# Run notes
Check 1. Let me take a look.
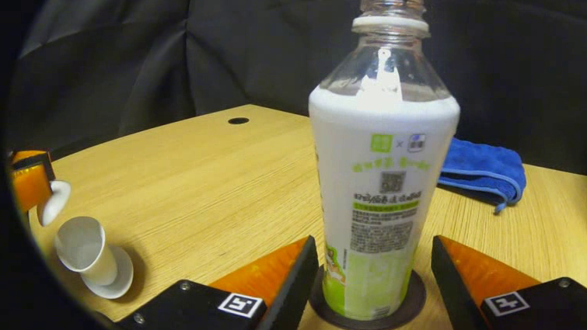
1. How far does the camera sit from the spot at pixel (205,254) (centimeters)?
25.3
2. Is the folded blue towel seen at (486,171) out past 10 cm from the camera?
Yep
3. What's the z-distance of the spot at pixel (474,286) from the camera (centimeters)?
7.6
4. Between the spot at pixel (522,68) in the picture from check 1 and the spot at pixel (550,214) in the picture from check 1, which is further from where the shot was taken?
spot at pixel (522,68) in the picture from check 1
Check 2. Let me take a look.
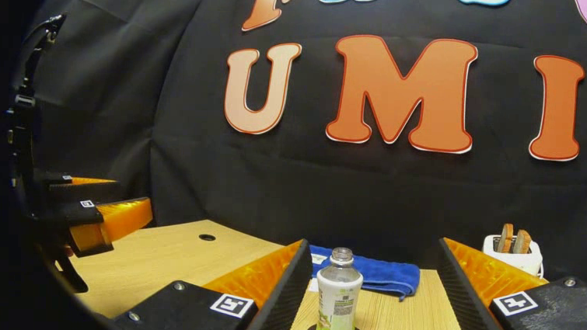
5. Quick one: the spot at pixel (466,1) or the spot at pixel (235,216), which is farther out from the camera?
spot at pixel (235,216)
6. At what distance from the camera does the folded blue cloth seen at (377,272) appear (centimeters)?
53.0
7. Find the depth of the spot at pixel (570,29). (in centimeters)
23.8
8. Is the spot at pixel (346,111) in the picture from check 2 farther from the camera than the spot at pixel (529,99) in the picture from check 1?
Yep
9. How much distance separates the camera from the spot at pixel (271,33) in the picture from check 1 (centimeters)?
53.2
